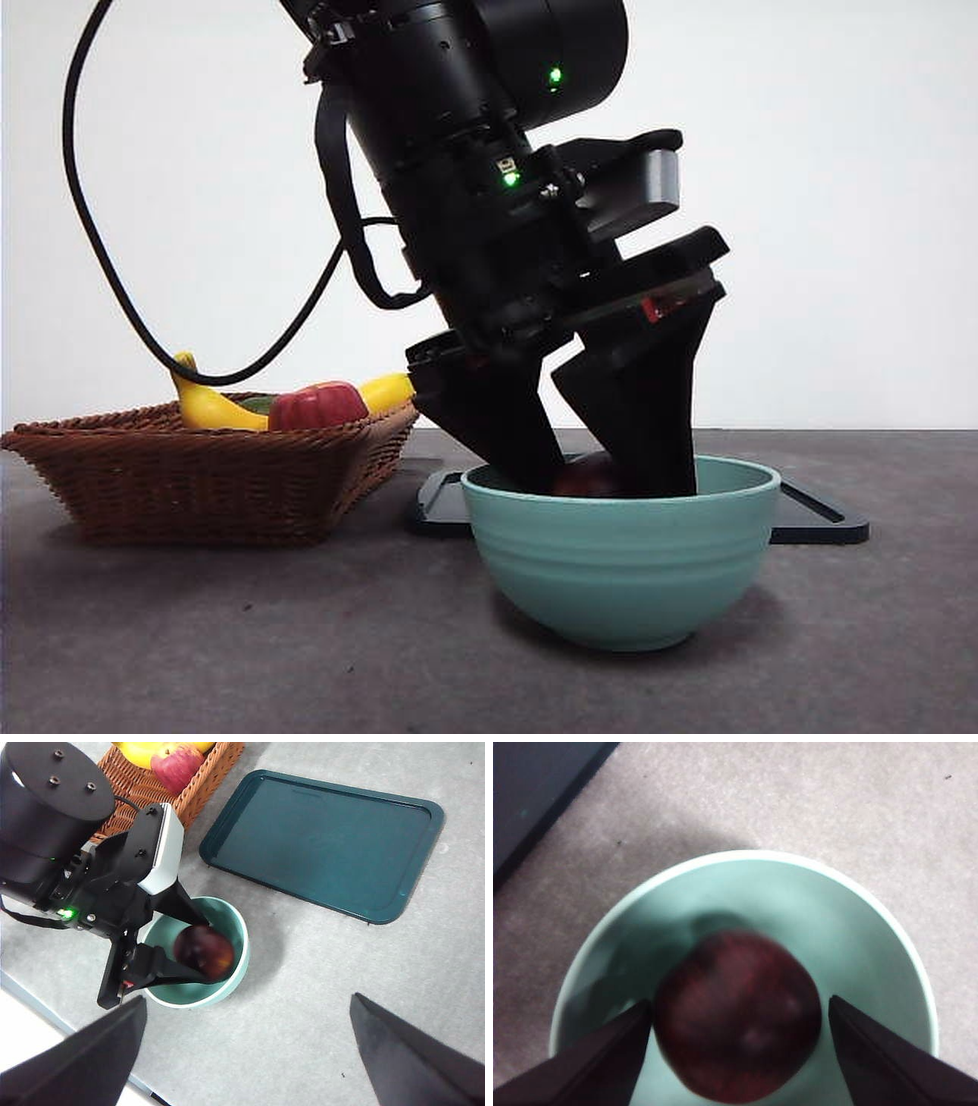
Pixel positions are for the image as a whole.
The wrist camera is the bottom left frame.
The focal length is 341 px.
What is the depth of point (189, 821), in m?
0.48
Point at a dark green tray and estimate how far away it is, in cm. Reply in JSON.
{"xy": [325, 841], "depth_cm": 41.2}
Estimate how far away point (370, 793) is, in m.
0.42
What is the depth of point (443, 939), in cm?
33.1
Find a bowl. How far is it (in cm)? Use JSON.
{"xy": [240, 932], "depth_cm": 34.0}
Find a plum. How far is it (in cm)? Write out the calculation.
Pixel: (204, 952)
Endpoints: (178, 935), (232, 966)
Size in the image = √((232 − 178)² + (966 − 935)²) = 62 px
True size ≈ 6.3 cm
Depth = focal length × true size ÷ size in the image = 341 × 6.3 ÷ 62 = 34.6 cm
